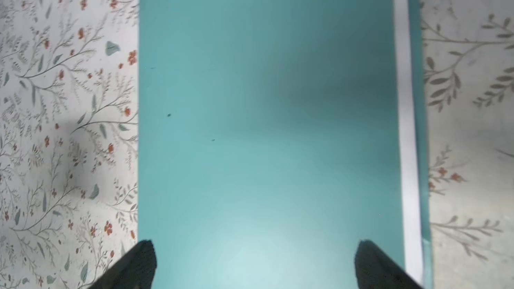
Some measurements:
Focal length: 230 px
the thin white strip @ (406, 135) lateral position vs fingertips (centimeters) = 9.7 right
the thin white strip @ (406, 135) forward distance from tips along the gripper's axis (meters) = 0.064
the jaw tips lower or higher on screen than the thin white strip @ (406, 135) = lower
